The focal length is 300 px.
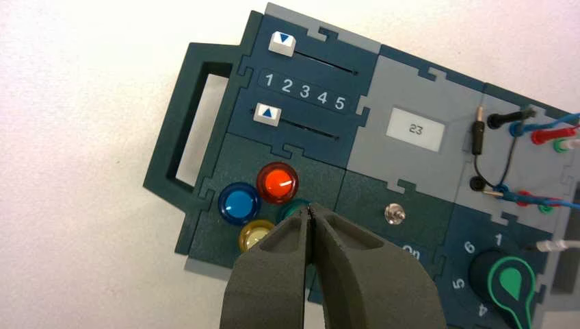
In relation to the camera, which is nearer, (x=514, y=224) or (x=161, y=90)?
(x=514, y=224)

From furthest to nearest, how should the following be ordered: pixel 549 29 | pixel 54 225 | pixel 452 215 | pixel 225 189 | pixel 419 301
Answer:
1. pixel 549 29
2. pixel 54 225
3. pixel 452 215
4. pixel 225 189
5. pixel 419 301

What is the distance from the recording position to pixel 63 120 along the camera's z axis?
0.976 feet

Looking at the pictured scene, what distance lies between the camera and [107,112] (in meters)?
0.303

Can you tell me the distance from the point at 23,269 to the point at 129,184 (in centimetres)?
12.9

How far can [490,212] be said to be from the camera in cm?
25.4

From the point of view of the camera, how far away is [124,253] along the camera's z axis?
0.302m

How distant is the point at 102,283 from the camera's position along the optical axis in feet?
0.981

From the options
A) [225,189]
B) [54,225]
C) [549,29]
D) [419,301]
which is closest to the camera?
[419,301]

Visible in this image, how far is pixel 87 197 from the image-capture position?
0.299 m

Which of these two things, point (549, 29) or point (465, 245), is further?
point (549, 29)

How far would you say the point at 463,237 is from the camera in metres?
0.251

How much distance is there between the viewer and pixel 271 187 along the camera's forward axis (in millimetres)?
224

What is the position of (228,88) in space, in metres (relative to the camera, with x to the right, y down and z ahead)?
(-0.047, -0.060, 0.230)

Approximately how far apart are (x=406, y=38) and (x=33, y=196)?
432 millimetres

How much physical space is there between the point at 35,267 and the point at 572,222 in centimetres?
51.6

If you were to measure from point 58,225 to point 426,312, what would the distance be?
0.349m

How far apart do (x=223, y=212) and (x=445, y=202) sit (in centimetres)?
18.3

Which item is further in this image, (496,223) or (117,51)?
(117,51)

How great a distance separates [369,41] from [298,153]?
11.1 cm

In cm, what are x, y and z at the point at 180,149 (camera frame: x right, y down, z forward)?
(-8.7, -1.3, 23.7)

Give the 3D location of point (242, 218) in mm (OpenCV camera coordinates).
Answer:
(-35, 40, 223)

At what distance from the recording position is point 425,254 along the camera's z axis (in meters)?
0.246
